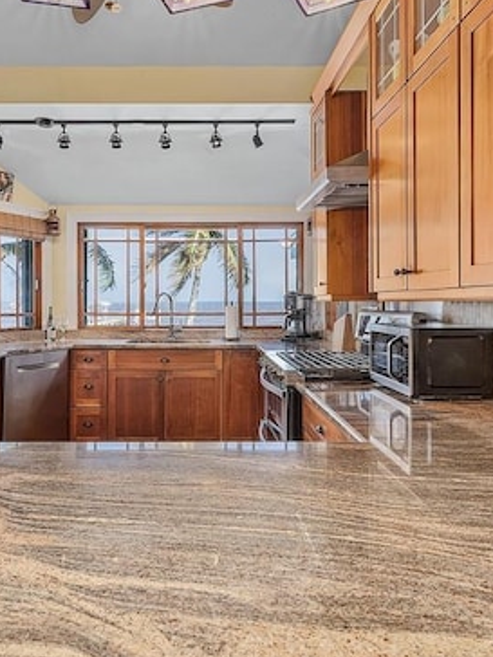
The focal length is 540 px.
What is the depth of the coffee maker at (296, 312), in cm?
427.7
